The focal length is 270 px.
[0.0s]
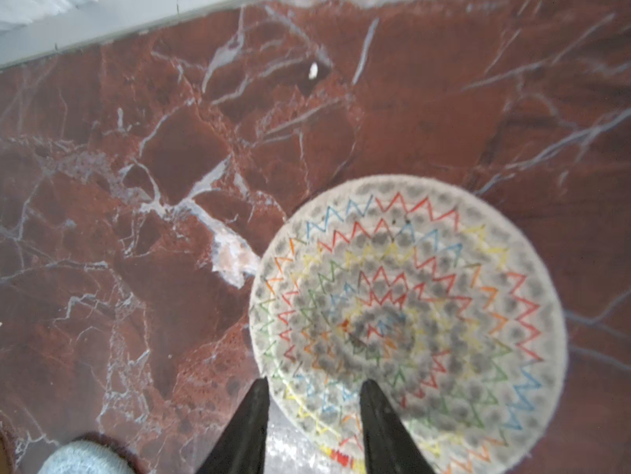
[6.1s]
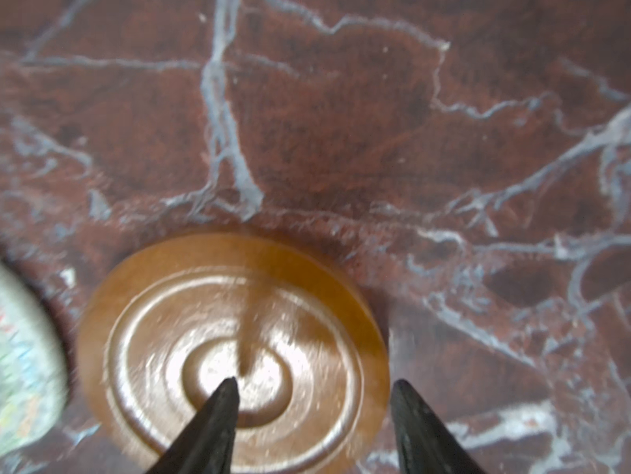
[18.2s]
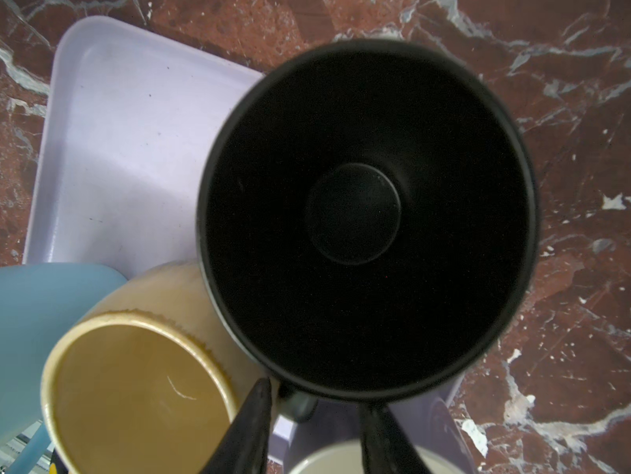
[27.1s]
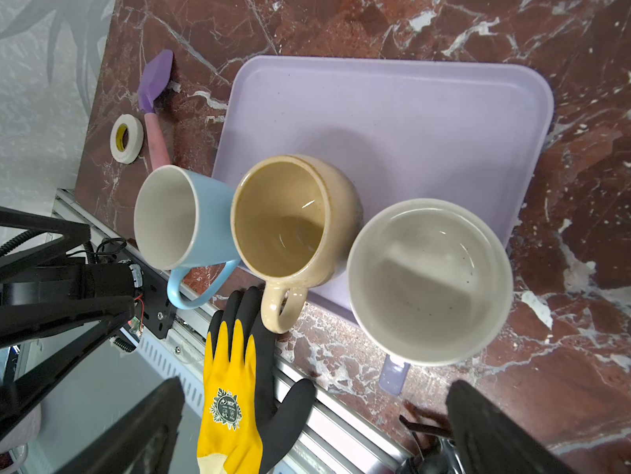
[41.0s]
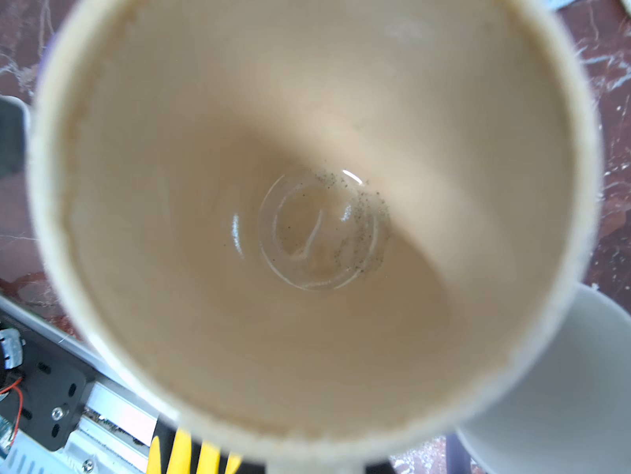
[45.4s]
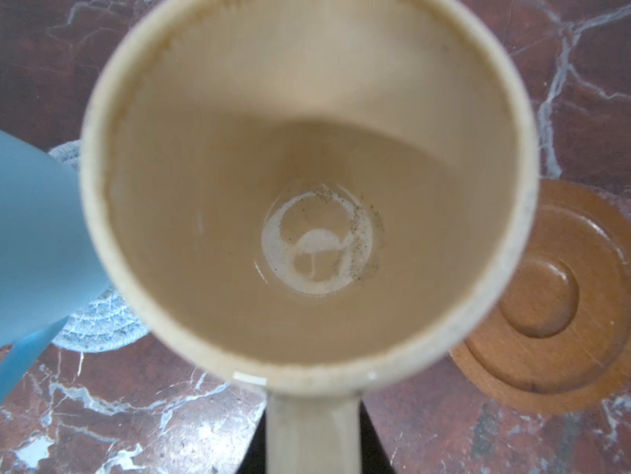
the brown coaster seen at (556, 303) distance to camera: 14.2 centimeters
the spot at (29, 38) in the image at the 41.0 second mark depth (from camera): 29.8 centimeters
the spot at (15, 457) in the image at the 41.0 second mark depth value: 24.1 centimeters
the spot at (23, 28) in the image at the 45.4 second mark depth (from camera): 15.5 centimeters
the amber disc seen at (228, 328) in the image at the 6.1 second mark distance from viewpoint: 9.0 centimeters
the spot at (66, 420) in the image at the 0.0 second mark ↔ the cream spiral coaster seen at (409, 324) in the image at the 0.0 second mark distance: 20.9 centimeters
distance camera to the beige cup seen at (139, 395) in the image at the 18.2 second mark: 13.8 centimeters
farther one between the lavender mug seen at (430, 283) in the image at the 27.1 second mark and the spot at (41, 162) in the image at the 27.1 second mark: the spot at (41, 162) in the image at the 27.1 second mark
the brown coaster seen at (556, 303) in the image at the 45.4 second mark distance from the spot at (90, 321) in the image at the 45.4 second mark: 24.8 centimeters
